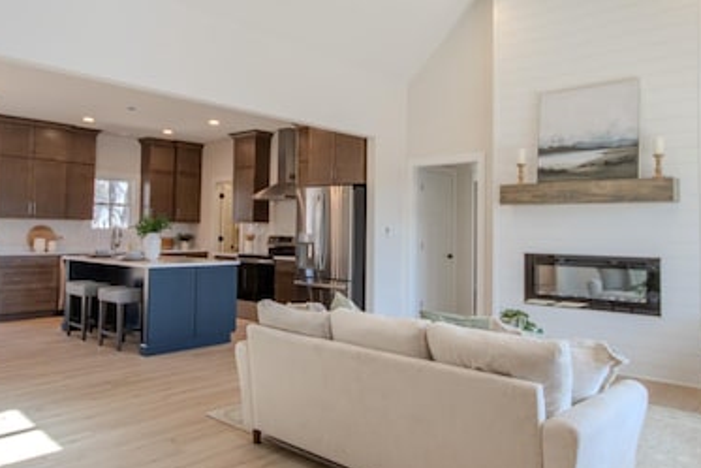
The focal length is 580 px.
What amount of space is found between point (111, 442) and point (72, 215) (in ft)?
19.7

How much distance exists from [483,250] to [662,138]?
210 centimetres

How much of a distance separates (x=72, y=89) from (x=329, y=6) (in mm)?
3008

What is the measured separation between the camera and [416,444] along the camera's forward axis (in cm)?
270

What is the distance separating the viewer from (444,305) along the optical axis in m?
7.84

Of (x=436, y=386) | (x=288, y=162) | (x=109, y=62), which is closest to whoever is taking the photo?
(x=436, y=386)

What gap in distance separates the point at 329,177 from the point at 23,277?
4.53 metres

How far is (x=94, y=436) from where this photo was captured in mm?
3579

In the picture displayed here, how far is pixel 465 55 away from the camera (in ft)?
21.4

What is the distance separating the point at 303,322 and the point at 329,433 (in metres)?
0.59

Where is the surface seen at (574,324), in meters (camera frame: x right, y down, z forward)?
(2.14, 0.85, 5.72)

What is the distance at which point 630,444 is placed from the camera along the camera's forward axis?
2.64 m

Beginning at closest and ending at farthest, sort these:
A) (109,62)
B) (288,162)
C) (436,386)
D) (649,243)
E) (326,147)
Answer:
1. (436,386)
2. (109,62)
3. (649,243)
4. (326,147)
5. (288,162)

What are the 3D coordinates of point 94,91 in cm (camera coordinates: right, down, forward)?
(-280, -157, 620)

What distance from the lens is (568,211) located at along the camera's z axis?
565 centimetres

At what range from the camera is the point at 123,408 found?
13.5 ft

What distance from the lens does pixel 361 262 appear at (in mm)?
6817

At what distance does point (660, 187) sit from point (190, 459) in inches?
166

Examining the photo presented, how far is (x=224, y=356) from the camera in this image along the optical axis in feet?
19.3

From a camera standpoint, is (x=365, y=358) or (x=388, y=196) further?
(x=388, y=196)

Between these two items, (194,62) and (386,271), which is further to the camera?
(386,271)

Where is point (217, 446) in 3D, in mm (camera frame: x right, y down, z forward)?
(-778, 1222, 3473)

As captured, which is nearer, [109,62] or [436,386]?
[436,386]
